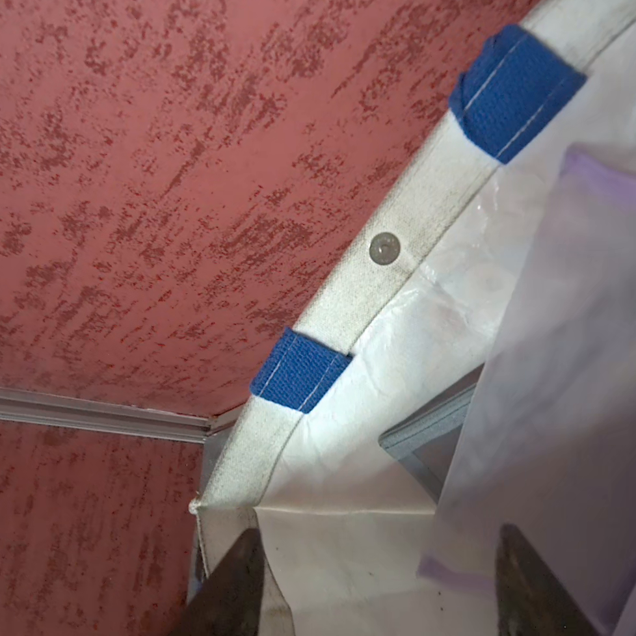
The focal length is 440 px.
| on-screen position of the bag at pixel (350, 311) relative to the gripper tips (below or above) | above |
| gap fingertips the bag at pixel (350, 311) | 119 mm |
